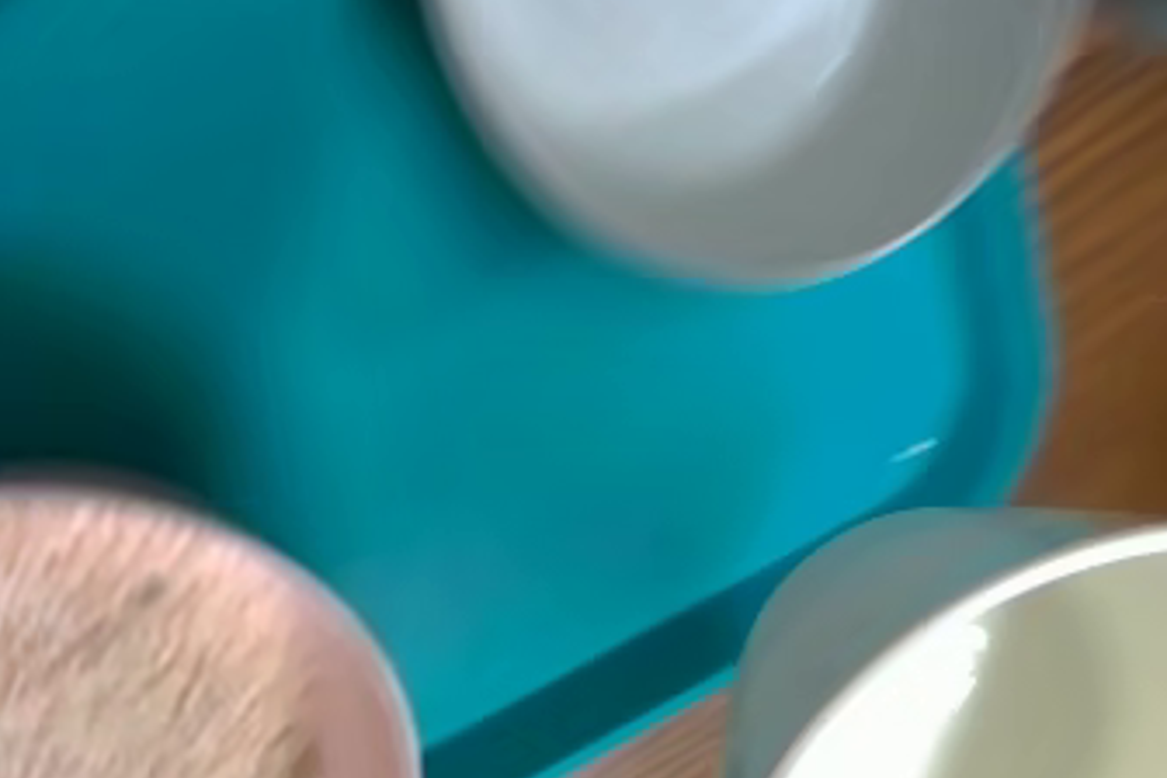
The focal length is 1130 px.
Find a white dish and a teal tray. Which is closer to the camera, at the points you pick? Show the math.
White dish: at (755, 12), depth ≈ 22.3 cm
Teal tray: at (137, 244), depth ≈ 19.4 cm
Compare the depths: 19.4 < 22.3
Closer: teal tray
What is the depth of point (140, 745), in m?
0.207
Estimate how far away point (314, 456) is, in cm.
21.9
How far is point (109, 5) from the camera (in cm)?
18.1
